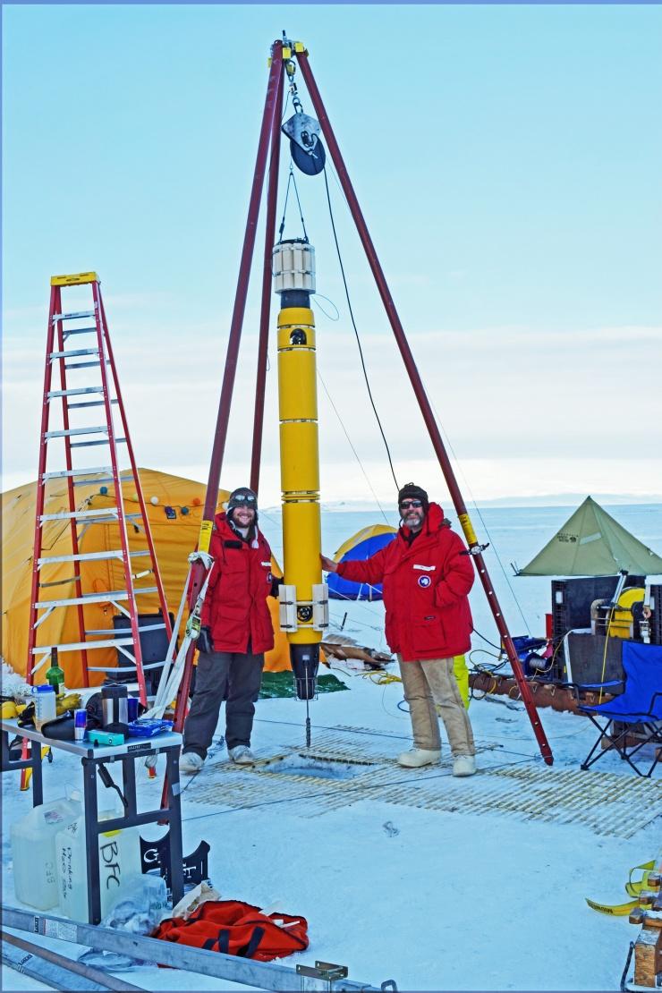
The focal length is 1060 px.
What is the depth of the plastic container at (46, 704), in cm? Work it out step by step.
Edge pixels: (39, 686), (40, 730)
True size ≈ 23.0 cm
Size in pixels = √((40 - 39)² + (730 - 686)²) = 44 px
Depth = focal length · true size / size in pixels = 1060 · 23.0 / 44 = 554.1 cm
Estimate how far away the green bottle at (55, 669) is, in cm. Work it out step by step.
Edge pixels: (51, 648), (63, 692)
True size ≈ 25.2 cm
Size in pixels = √((63 - 51)² + (692 - 648)²) = 46 px
Depth = focal length · true size / size in pixels = 1060 · 25.2 / 46 = 580.7 cm
